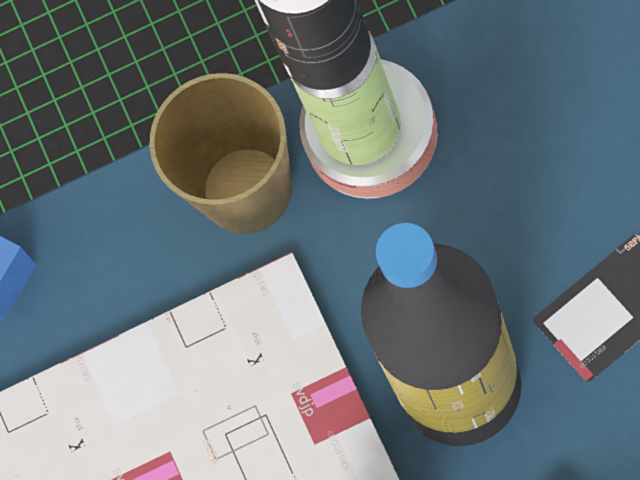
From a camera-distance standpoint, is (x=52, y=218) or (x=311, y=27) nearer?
(x=311, y=27)

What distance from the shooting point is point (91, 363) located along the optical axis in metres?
1.694

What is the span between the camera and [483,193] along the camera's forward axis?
1.702 meters

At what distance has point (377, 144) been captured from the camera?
5.423 ft

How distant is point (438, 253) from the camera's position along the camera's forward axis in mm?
1467

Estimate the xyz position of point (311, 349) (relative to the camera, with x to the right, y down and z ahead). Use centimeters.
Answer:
(-0.5, 6.8, 167.6)

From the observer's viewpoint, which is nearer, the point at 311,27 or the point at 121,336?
the point at 311,27

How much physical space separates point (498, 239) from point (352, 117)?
153 mm

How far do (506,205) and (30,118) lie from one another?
1.050 meters

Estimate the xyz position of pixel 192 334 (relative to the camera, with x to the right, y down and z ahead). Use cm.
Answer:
(-8.0, 5.9, 169.0)

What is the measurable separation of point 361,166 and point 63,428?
0.249 m

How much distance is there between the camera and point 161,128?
1642 mm

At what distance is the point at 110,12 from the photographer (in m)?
2.681

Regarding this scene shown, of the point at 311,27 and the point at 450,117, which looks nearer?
the point at 311,27

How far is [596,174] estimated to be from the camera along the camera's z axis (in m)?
1.695

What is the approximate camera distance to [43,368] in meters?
1.712

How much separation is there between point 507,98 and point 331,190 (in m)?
0.127

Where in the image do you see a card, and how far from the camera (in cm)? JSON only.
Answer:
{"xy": [598, 313], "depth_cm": 166.8}
